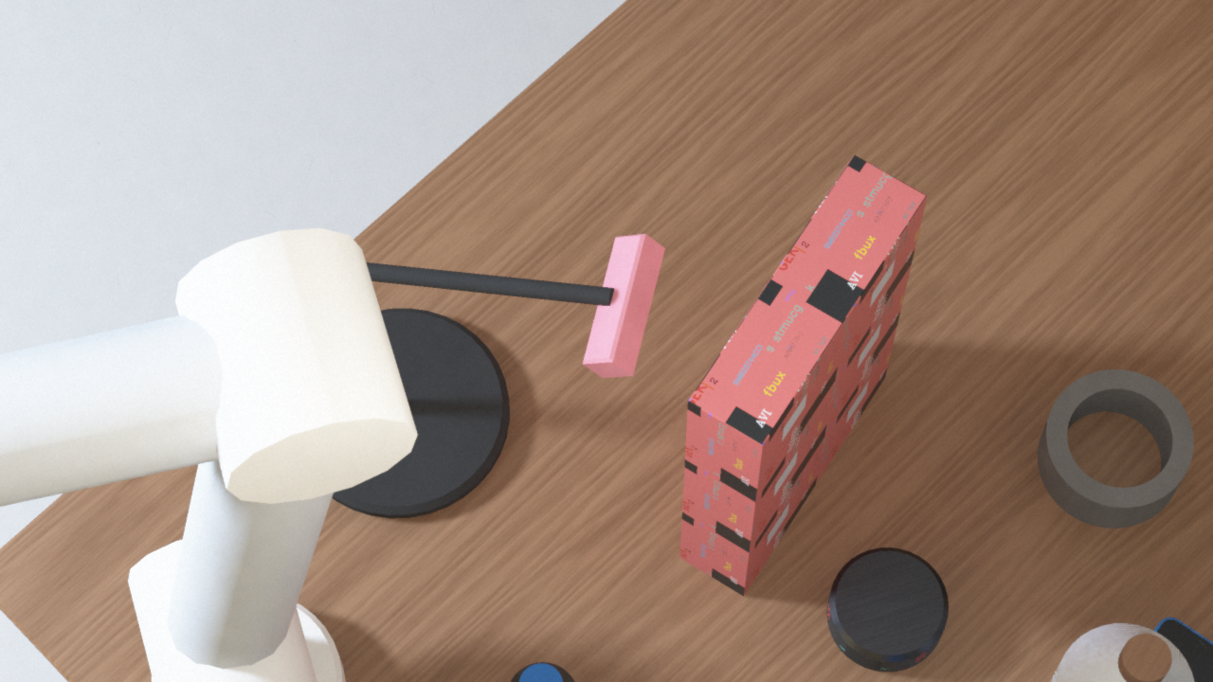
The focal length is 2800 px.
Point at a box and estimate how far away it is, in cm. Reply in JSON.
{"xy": [796, 374], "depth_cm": 174.4}
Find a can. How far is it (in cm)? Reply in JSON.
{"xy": [887, 609], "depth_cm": 198.9}
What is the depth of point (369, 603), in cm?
203.0
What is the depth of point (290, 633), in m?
1.84
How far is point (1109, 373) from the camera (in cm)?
204.0
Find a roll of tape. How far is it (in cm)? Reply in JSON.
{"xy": [1131, 403], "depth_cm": 205.5}
